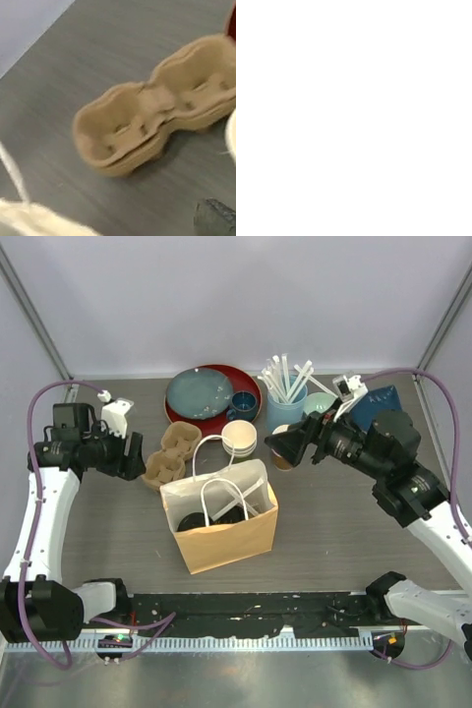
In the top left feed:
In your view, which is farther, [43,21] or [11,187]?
[43,21]

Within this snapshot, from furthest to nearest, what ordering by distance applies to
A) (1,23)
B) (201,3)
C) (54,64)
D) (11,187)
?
(1,23)
(54,64)
(201,3)
(11,187)

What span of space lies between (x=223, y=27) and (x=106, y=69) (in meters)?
0.17

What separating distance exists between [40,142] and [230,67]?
0.942ft

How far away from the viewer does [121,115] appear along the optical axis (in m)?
0.60

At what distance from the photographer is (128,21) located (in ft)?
2.48

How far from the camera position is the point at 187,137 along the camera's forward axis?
0.58 metres

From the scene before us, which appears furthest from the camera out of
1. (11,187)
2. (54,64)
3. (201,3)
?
(54,64)

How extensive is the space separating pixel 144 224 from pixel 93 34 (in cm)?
35.3

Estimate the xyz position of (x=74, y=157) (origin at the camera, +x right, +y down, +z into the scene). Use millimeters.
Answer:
(-60, 54, 639)

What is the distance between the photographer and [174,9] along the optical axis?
2.380 ft

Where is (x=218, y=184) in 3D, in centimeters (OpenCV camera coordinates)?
(11.0, 7.4, 53.1)

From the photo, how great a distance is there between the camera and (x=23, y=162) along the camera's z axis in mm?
673

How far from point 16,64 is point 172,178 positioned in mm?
385

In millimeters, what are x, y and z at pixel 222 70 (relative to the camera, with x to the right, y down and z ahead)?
(122, -55, 579)

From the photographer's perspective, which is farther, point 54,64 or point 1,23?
point 1,23

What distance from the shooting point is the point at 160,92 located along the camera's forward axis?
22.05 inches

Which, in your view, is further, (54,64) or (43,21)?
(43,21)

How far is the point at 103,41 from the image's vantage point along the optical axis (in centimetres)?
75.2

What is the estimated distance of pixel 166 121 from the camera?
53.5 centimetres

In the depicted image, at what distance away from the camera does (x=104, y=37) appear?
29.78 inches

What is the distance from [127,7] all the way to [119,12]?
0.050ft

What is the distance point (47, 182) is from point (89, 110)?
0.397ft
